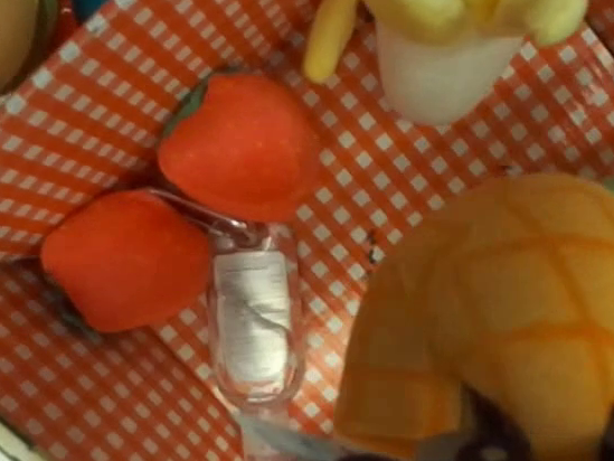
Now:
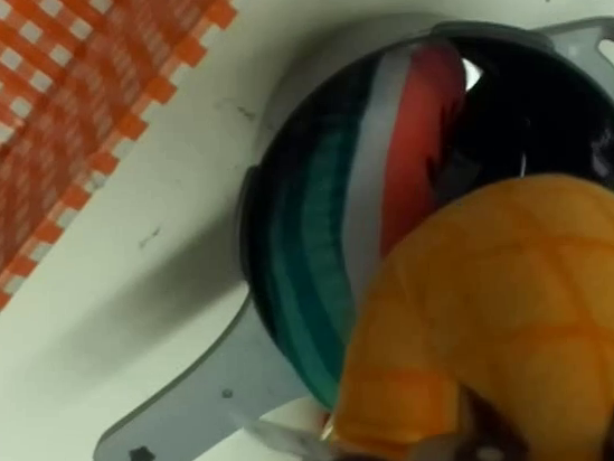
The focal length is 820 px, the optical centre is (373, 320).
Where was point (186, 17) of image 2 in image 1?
hidden
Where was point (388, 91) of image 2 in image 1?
out of view
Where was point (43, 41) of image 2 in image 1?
hidden
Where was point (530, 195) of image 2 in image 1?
moved
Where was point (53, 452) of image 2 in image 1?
out of view
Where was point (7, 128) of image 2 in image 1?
hidden
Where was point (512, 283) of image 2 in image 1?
moved
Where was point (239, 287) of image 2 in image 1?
out of view
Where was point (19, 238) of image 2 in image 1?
out of view
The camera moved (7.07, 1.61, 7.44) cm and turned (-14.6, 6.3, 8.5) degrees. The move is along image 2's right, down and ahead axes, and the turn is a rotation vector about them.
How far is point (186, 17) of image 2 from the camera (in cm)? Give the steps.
In image 1: hidden, so can't triangulate
Depth ≈ 18.6 cm
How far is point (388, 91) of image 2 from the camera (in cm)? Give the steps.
In image 1: out of view, so can't triangulate
Depth ≈ 20.8 cm
